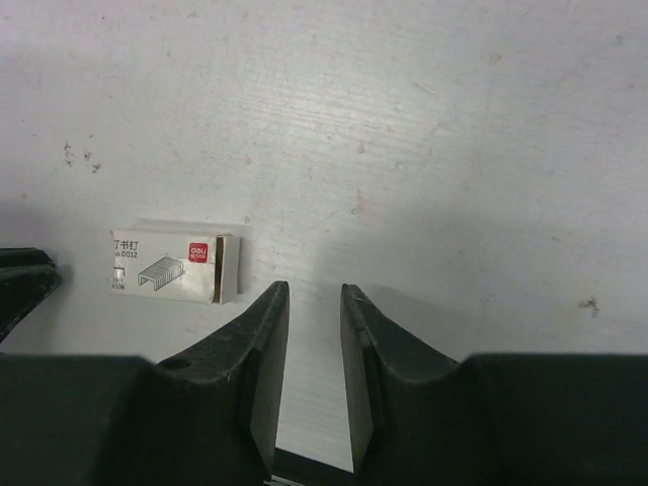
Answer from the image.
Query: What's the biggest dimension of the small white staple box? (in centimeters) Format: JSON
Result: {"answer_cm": 5.5}
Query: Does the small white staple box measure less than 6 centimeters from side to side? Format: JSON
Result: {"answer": true}
